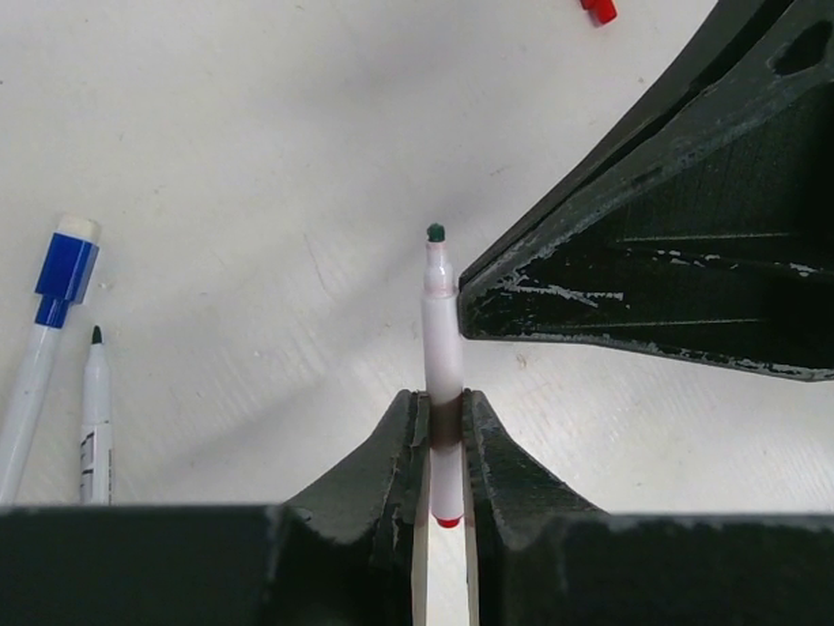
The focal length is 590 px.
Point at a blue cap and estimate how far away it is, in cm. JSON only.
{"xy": [71, 255], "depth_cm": 21.0}
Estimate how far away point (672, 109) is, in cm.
11.5
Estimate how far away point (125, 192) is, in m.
0.227
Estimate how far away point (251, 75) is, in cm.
24.3
